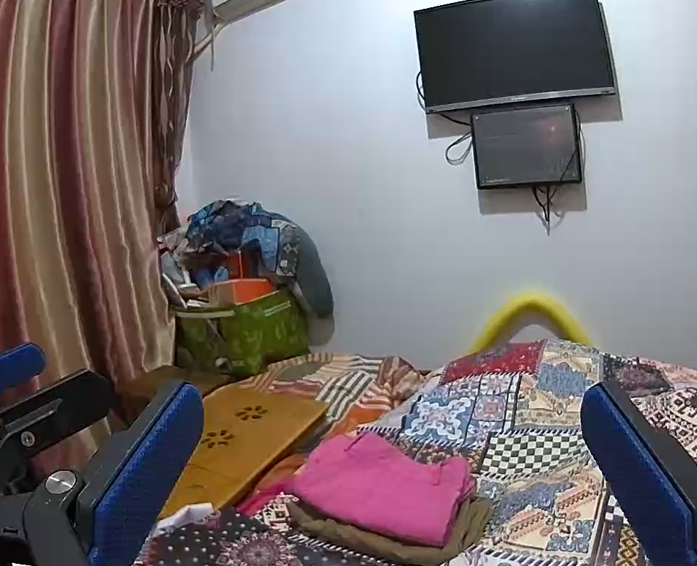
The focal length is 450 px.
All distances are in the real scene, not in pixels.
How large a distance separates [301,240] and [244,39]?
1103mm

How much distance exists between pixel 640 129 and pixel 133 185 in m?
2.086

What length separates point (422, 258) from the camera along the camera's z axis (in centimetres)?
180.4

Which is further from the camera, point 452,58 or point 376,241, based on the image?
point 376,241

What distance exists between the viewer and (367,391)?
1.222 metres

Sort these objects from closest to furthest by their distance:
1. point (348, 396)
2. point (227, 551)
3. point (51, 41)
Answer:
point (227, 551), point (348, 396), point (51, 41)

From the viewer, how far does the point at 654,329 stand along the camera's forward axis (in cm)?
141.6

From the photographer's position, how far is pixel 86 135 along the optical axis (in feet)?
5.359

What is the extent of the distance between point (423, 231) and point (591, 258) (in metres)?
0.667

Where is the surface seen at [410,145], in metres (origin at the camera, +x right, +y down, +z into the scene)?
(0.241, -0.546, 1.729)

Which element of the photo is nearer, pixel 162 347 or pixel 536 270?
pixel 536 270

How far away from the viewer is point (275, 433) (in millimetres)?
956

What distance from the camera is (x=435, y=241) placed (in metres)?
1.766

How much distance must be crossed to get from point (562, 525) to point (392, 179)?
1.534 m

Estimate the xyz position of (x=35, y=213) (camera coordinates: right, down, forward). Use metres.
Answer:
(-1.215, -0.247, 1.426)

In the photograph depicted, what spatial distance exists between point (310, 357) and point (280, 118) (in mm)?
1153

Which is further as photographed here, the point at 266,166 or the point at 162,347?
the point at 266,166

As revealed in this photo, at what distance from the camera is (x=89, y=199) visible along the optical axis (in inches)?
64.75

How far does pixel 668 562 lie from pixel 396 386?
118.7 cm

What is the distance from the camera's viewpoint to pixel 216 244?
191.4 centimetres

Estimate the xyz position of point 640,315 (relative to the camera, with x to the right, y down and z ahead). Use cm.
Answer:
(108.0, 13.6, 143.4)

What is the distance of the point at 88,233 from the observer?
1629 mm

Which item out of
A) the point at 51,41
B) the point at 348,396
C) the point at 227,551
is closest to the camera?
the point at 227,551
